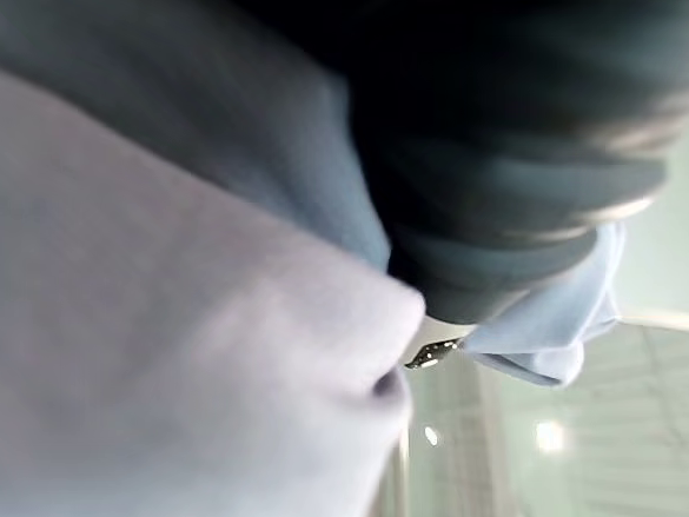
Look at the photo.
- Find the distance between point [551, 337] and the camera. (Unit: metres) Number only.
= 0.131
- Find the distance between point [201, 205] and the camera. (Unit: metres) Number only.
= 0.050
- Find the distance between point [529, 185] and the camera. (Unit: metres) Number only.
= 0.057
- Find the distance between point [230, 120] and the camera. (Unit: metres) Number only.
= 0.055
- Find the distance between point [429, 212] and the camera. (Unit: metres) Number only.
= 0.063
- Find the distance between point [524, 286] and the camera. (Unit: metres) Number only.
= 0.074
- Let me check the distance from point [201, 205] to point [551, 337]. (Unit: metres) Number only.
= 0.129
